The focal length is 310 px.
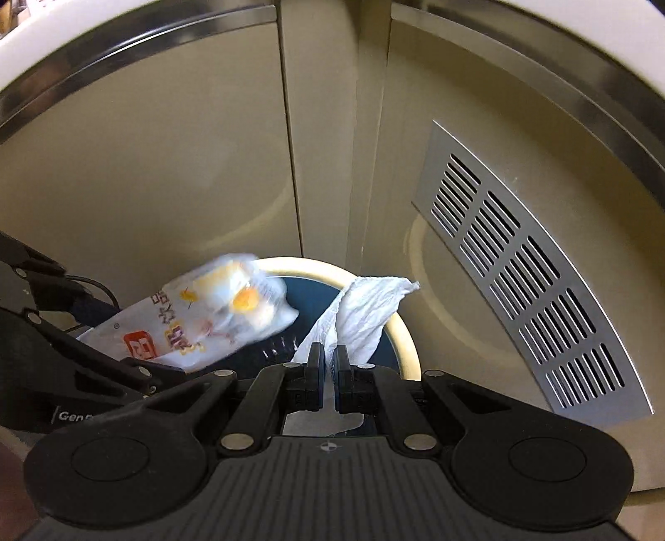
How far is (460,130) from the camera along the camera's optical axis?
169 millimetres

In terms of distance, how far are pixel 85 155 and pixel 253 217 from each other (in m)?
0.20

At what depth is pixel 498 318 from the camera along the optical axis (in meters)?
0.20

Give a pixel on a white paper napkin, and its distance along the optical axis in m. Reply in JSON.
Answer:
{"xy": [366, 308], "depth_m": 0.152}

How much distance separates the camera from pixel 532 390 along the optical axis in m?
0.18

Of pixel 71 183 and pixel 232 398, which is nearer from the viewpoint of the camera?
pixel 232 398

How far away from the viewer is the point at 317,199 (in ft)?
1.19

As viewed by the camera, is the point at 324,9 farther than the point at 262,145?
No

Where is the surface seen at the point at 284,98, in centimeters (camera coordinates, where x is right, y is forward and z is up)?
(-4.0, 23.9, 15.8)

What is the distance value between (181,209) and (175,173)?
4.4 centimetres

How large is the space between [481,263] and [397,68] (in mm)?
157

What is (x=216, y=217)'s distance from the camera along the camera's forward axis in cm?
31.3

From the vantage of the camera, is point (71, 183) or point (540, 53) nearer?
point (540, 53)

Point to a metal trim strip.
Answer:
(124, 45)

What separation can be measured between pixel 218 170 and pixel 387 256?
0.20m

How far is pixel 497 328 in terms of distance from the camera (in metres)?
0.21

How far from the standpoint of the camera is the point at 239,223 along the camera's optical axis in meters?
0.34

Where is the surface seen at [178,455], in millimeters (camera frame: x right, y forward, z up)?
(-30, 48, -34)

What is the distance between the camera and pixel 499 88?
124 mm
